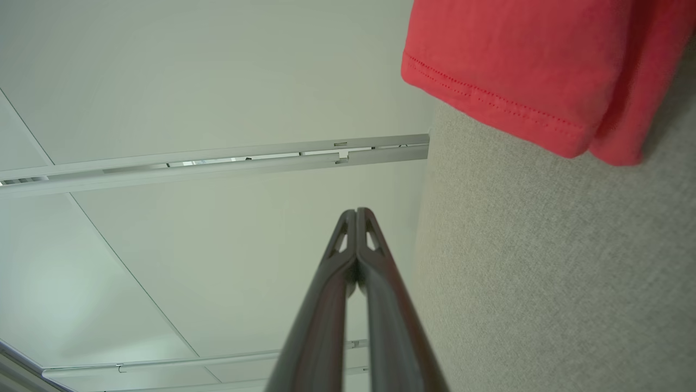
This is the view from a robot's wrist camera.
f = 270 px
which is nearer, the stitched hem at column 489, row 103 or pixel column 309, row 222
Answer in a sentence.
Of the stitched hem at column 489, row 103 and pixel column 309, row 222, the one in front from the camera's view is the stitched hem at column 489, row 103.
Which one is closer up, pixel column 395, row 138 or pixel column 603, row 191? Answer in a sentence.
Of pixel column 395, row 138 and pixel column 603, row 191, the lower depth value goes to pixel column 603, row 191.
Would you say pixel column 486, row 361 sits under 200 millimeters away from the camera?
nope
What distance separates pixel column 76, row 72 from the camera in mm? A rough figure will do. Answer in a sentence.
Pixel column 76, row 72 sits 561 millimeters from the camera.
